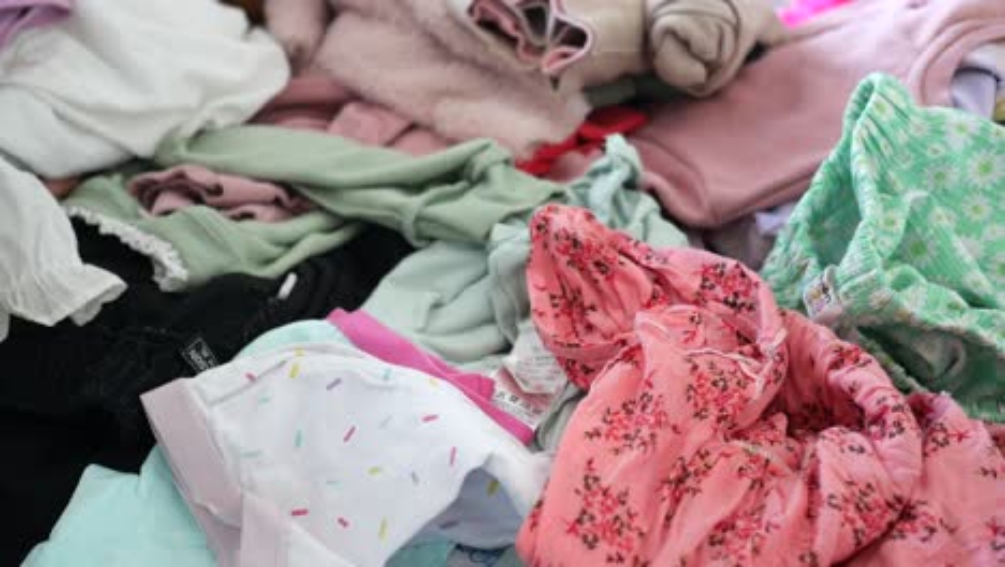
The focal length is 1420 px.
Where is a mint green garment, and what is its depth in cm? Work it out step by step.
Location: (327, 183)
Opposite edges: (74, 213), (559, 187)
Size in the image = √((559 − 74)² + (213 − 187)²) = 486 px
Real size ≈ 35.4 cm
Depth = focal length × real size ÷ size in the image = 1420 × 35.4 ÷ 486 = 103.4 cm
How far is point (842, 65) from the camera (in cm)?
110.8
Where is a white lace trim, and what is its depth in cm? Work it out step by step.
Location: (140, 243)
Opposite edges: (69, 205), (187, 280)
Size in the image = √((187 − 69)² + (280 − 205)²) = 140 px
Real size ≈ 9.7 cm
Depth = focal length × real size ÷ size in the image = 1420 × 9.7 ÷ 140 = 98.4 cm
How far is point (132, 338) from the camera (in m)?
0.927
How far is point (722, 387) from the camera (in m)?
0.847
